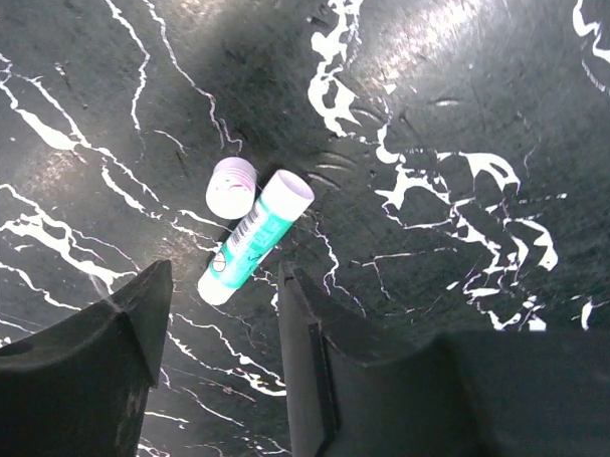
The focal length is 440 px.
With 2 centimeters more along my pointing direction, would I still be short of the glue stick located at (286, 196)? Yes
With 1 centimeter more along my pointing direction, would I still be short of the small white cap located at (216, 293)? Yes
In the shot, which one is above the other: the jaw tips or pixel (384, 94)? Pixel (384, 94)
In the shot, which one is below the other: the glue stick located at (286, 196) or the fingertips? The fingertips
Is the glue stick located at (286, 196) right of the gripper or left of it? right
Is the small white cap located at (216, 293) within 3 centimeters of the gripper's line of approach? No
